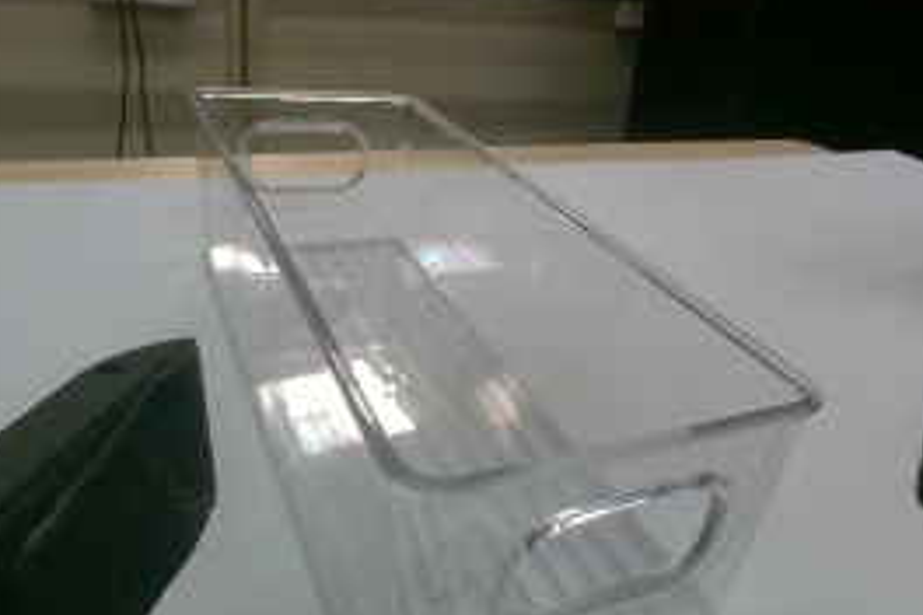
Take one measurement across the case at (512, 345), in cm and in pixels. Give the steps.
Real size ~ 13.4 cm
Edges: (266, 432), (679, 288)
Size in pixels = sqrt((679 - 266)**2 + (432 - 288)**2) = 437 px
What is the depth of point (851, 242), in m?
0.482
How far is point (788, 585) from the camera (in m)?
0.216
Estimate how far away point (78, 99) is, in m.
1.347
